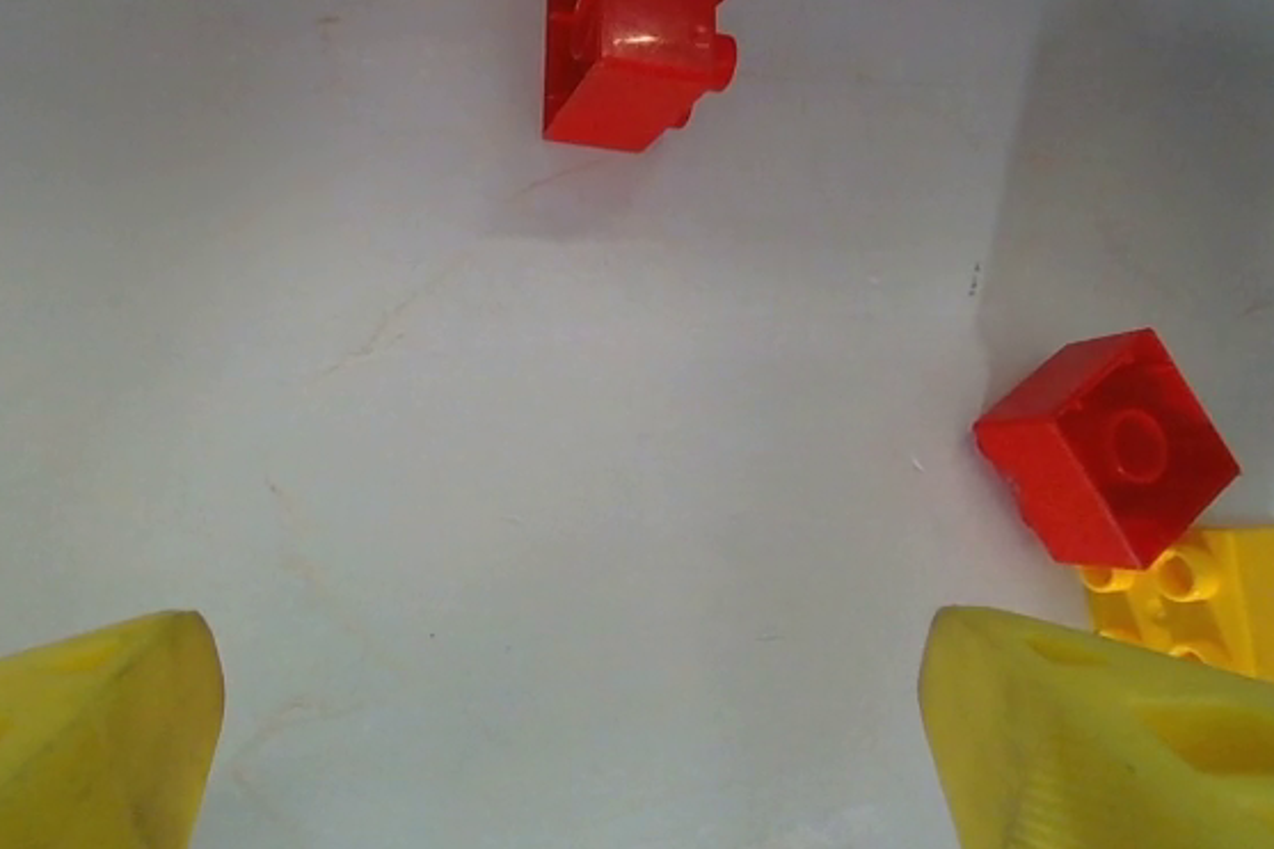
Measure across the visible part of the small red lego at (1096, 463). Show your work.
Actual size ≈ 3.6 cm
Endpoints: (1021, 512), (1196, 399)
Size in pixels = √((1196 − 1021)² + (512 − 399)²) = 208 px
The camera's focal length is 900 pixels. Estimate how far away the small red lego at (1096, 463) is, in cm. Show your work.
Distance = focal length × actual size / size in pixels = 900 × 3.6 / 208 = 15.6 cm
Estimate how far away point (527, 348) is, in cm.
15.2
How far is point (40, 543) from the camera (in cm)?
12.7
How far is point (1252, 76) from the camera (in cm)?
21.8
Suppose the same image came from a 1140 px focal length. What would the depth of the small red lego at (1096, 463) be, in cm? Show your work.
Distance = focal length × actual size / size in pixels = 1140 × 3.6 / 208 = 19.7 cm
